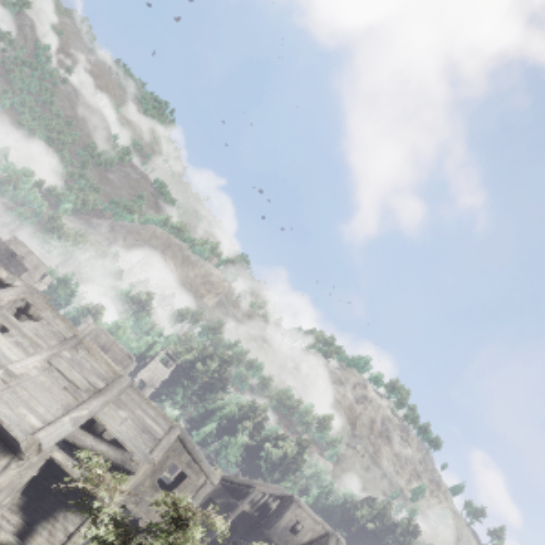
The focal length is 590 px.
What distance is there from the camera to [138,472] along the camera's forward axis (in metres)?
17.8

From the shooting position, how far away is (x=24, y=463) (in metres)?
15.1

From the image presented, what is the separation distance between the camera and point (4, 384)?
16044mm

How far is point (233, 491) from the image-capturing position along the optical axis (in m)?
45.3

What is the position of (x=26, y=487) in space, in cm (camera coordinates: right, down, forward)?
(-816, 732, 1898)

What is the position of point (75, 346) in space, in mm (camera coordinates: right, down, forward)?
(-6566, 2757, 20152)

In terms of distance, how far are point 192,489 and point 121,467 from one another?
11.4 feet

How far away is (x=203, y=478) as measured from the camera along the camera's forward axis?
2024 cm

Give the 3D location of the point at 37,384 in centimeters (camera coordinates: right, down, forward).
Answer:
(-672, 344, 1703)

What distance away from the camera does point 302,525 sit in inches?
1461

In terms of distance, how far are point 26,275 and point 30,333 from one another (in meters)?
69.1

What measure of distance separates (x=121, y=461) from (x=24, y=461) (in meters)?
3.25

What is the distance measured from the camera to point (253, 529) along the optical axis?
39478 mm

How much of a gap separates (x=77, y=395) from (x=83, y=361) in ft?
7.09

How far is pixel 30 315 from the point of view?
22.5 m

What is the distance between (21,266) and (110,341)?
36.5 feet

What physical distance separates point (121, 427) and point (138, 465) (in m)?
1.47

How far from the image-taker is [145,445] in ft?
60.3
